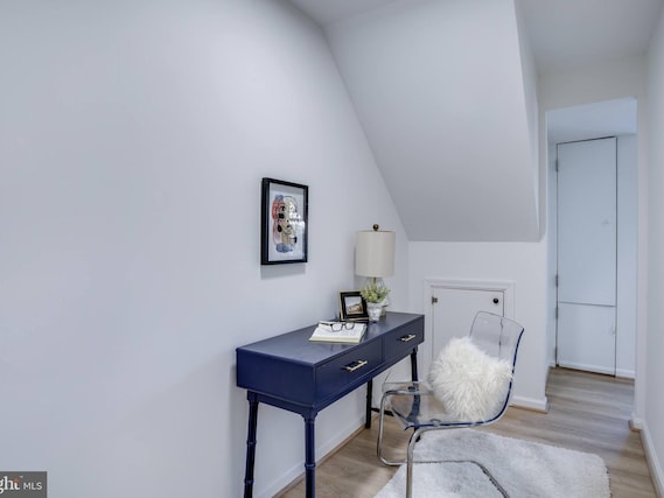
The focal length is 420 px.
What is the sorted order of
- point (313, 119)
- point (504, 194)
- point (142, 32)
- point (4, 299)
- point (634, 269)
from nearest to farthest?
point (4, 299), point (142, 32), point (313, 119), point (504, 194), point (634, 269)

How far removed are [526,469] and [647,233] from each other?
1716 millimetres

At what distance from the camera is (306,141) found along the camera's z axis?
2.30 m

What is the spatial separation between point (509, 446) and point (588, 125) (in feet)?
9.28

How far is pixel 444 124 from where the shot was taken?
2647mm

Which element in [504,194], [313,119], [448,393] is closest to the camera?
[448,393]

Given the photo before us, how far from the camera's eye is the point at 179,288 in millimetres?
1611

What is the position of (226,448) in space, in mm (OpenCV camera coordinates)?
(-453, 861, 1802)

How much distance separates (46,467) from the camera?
1.23 m

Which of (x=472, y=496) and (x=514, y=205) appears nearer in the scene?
(x=472, y=496)

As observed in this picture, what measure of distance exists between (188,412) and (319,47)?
6.72 feet

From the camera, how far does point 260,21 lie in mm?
1997

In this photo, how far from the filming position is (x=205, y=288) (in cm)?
172

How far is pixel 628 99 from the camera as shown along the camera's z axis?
2.91m

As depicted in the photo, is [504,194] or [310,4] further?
[504,194]

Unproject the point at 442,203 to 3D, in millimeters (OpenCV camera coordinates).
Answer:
(850, -348, 3168)

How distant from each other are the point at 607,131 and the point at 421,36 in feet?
8.27

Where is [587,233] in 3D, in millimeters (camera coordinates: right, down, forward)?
(2508, -149, 4032)

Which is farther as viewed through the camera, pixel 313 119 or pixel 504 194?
pixel 504 194

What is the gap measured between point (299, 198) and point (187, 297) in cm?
82

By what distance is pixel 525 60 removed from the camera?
244 cm

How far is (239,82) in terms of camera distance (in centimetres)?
188

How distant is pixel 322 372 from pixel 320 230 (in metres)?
0.99
